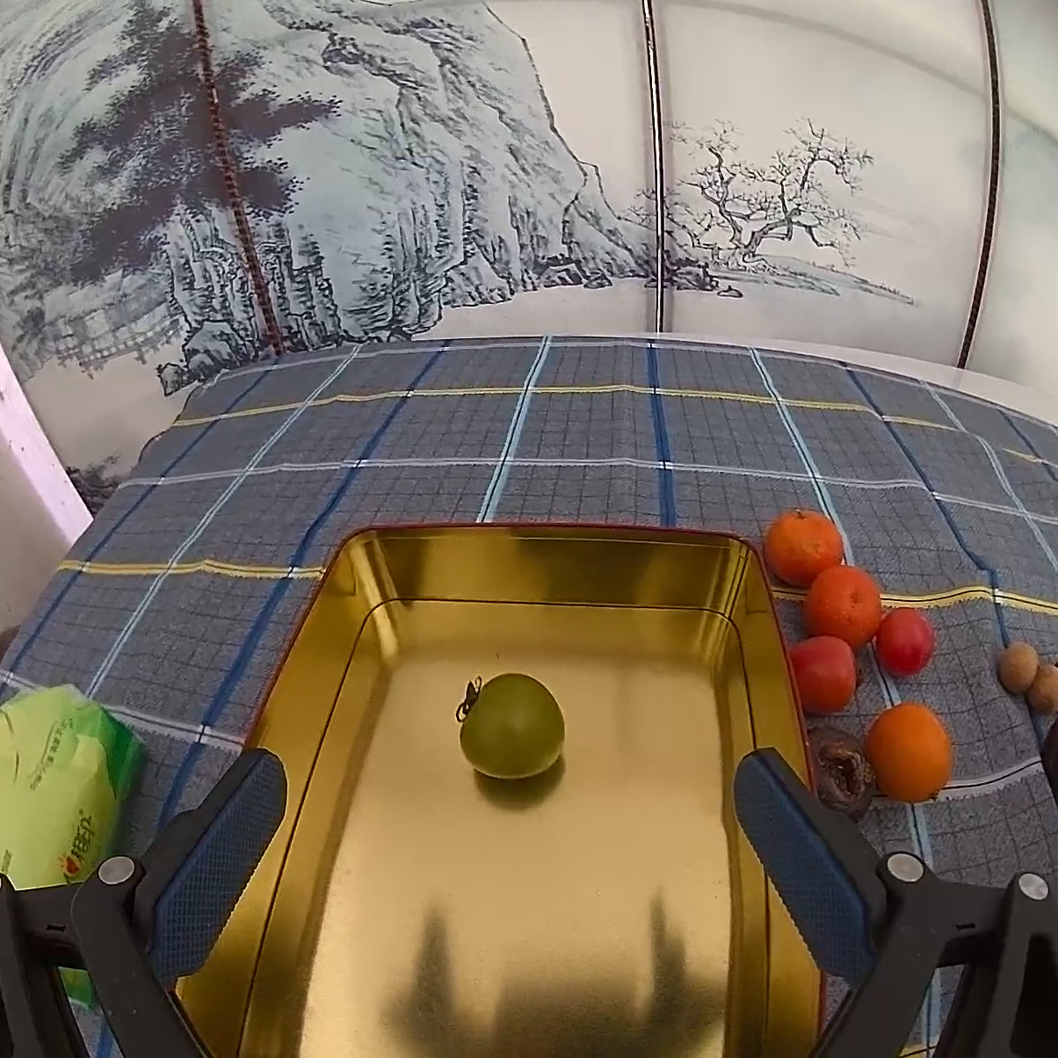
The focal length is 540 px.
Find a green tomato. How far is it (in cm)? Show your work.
Position in the image: (512, 725)
Edges: (504, 673), (516, 779)
Size in the image = sqrt((516 - 504)^2 + (779 - 673)^2) = 107 px
Actual size ≈ 3.8 cm
Depth = focal length * actual size / size in the image = 540 * 3.8 / 107 = 19.2 cm
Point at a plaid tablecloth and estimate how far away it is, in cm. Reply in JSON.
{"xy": [515, 440], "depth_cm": 35.9}
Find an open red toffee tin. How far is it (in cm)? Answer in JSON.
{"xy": [764, 607], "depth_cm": 18.3}
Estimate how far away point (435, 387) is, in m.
0.434
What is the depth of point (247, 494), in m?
0.353
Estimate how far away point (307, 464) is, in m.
0.368
